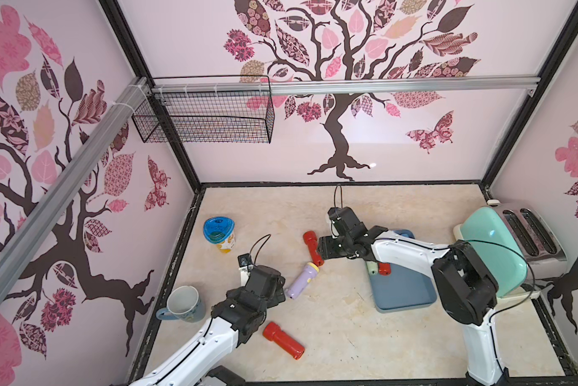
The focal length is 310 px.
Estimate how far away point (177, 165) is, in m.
1.145
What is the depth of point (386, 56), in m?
0.903
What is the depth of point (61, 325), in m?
0.645
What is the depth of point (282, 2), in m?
0.786
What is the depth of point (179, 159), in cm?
113.0
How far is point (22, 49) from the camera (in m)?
0.564
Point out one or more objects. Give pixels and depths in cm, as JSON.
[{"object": "blue lidded snack cup", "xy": [218, 230], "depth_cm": 96.1}, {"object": "black wire basket", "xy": [160, 117], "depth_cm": 97.6}]
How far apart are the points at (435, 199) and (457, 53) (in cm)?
51.3
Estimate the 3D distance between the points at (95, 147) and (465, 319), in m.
0.861
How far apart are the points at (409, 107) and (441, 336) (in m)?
0.735
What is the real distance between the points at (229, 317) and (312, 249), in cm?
45.1
